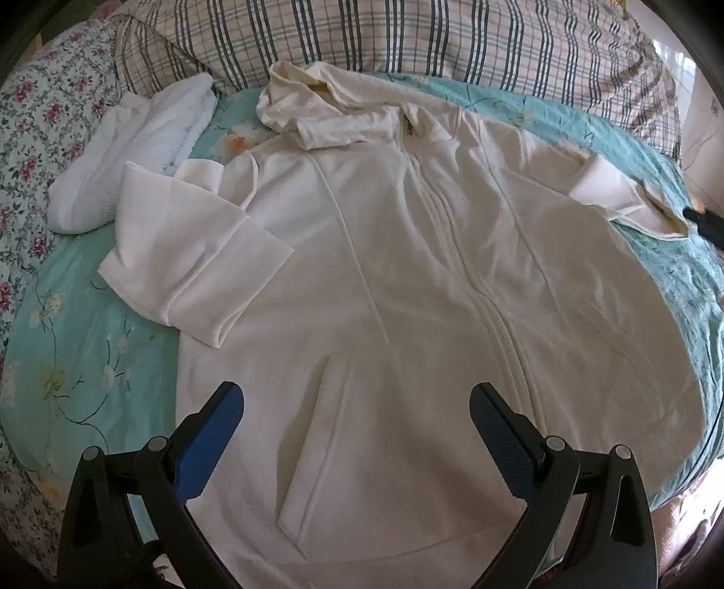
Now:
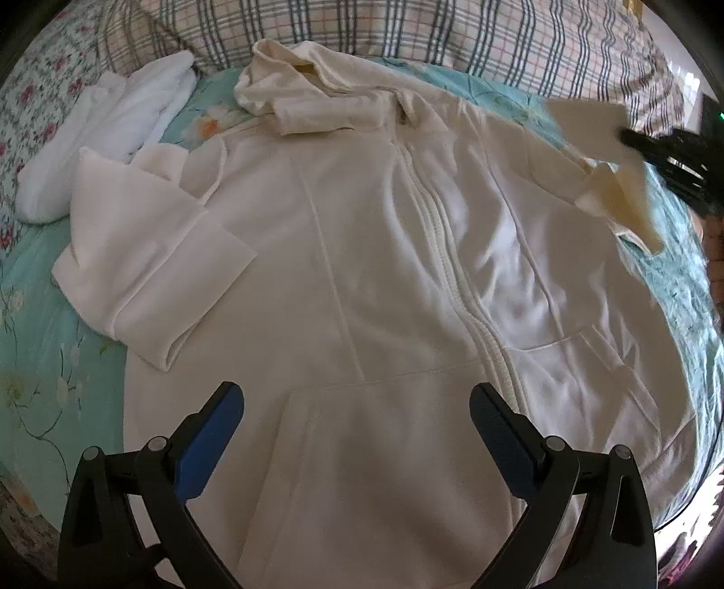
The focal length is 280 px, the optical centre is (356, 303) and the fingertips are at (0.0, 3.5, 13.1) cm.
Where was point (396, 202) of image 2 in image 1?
[408, 203]
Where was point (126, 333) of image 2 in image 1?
[179, 318]
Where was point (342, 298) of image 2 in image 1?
[368, 281]
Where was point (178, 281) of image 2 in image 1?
[227, 273]
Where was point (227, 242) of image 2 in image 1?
[268, 241]
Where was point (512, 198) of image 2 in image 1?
[510, 193]
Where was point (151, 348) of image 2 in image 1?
[204, 329]
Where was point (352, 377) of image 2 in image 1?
[380, 340]
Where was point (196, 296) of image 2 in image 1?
[244, 284]
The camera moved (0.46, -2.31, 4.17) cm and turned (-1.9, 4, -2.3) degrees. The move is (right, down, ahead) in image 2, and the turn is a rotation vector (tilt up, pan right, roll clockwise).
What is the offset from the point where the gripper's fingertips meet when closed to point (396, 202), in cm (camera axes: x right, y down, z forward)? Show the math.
Same point in image 1: (408, 203)
Lens distortion: small
With the camera's turn undone = (408, 203) rotated by (1.9, -4, 2.3) degrees = (393, 195)
Parallax in y = 195 − 202 = -7 px, too small to triangulate
Estimated depth ≈ 23.5 cm
Right of the camera ≈ 3.5 cm
Down from the camera ≈ -9.0 cm
Offset = (right, down, depth) − fingertips = (3.5, -9.0, 23.5) − (0.0, 3.5, 13.1) = (3.5, -12.5, 10.4) cm
Would the fingertips close on that exact spot? no
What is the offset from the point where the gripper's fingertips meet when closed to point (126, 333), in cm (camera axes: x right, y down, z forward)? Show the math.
Same point in image 1: (179, 318)
Lens distortion: too large to triangulate
Estimated depth ≈ 15.7 cm
Right of the camera ≈ -17.4 cm
Down from the camera ≈ 2.2 cm
Offset = (right, down, depth) − fingertips = (-17.4, 2.2, 15.7) − (0.0, 3.5, 13.1) = (-17.4, -1.3, 2.6) cm
Would the fingertips close on that exact spot? no
